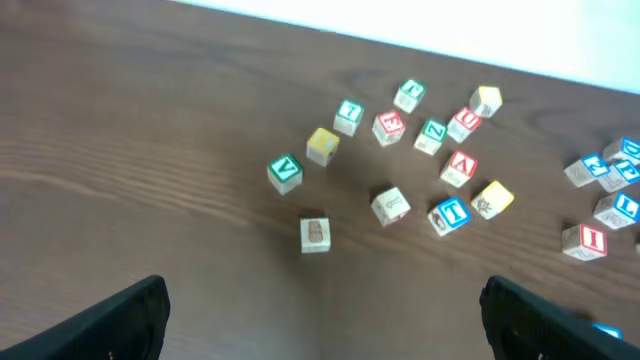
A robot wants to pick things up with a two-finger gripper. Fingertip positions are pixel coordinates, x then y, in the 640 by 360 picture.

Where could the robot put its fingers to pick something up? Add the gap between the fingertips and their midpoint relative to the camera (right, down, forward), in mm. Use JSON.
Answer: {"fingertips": [[431, 191], [459, 250]], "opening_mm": 78, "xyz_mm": [148, 47, 390]}

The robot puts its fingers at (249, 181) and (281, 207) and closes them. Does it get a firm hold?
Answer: No

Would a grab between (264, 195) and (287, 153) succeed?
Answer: Yes

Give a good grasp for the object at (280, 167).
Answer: [[268, 157], [303, 199]]

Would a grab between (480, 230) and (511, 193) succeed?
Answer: Yes

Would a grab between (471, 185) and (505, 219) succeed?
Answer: Yes

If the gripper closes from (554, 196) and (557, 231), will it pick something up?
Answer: No

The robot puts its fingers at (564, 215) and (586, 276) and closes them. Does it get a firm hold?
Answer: Yes

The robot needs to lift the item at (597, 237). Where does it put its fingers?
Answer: [[573, 222], [579, 268]]

